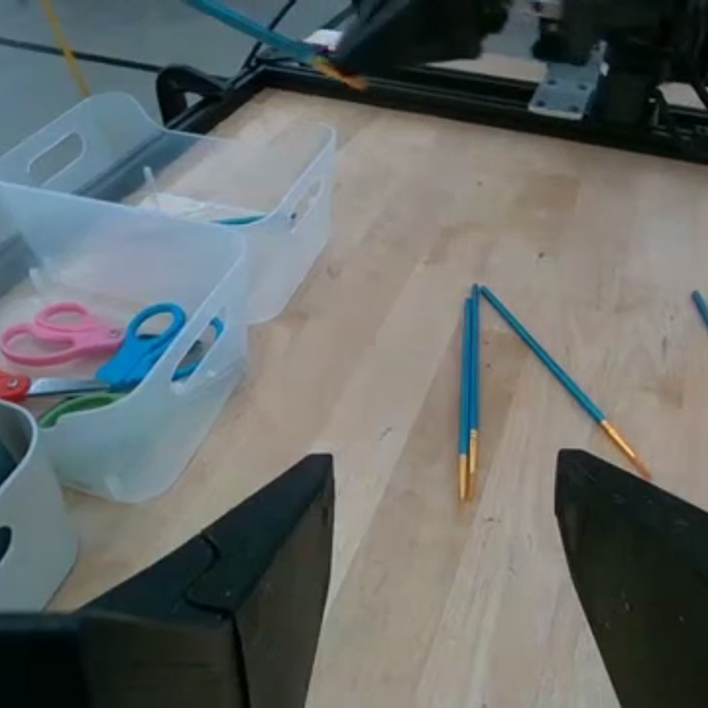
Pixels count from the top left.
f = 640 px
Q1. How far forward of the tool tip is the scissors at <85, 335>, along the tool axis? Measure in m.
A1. 0.275 m

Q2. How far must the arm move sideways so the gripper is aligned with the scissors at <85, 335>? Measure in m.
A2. 0.192 m to the left

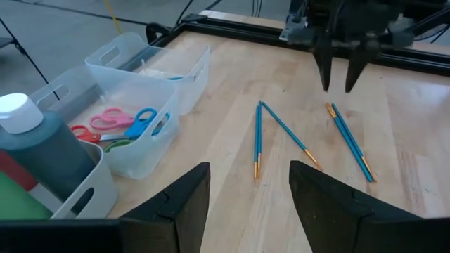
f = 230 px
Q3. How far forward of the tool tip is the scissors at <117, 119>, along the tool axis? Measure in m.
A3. 0.271 m

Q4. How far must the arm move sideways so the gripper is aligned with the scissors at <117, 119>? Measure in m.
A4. 0.197 m to the left

